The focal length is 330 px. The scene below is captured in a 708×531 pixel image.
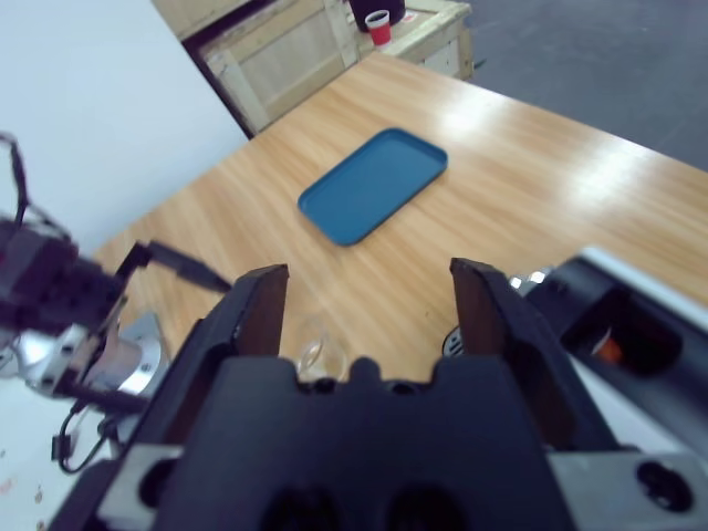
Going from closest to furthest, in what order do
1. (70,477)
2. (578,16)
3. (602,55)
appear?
(70,477)
(602,55)
(578,16)

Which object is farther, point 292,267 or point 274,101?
point 274,101

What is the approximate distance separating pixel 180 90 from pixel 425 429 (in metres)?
0.828

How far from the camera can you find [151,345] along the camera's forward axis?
48.2 cm

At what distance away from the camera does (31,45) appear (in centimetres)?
49.6

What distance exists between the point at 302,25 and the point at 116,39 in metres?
0.485

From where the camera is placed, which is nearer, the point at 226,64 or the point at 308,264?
the point at 308,264

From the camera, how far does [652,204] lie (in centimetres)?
39.3

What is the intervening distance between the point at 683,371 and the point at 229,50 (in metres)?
1.015

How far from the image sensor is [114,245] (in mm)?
688

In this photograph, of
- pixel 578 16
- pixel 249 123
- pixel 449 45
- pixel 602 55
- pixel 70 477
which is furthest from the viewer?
pixel 578 16

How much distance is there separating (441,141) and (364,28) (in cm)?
89.9

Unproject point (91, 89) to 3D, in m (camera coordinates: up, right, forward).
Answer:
(0.345, -0.490, 0.576)

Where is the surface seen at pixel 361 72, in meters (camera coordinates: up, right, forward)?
(0.481, -0.005, 0.756)

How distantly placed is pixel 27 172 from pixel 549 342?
85.7 centimetres

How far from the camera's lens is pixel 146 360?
465mm

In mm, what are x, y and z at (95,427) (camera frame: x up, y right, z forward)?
(-210, -383, 462)

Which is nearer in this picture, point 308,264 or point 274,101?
point 308,264

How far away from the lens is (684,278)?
1.123 ft

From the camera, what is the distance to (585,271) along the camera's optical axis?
15.8cm

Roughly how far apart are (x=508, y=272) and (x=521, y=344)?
0.363 meters

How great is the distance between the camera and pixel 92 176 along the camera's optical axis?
648mm

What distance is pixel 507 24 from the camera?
2060mm
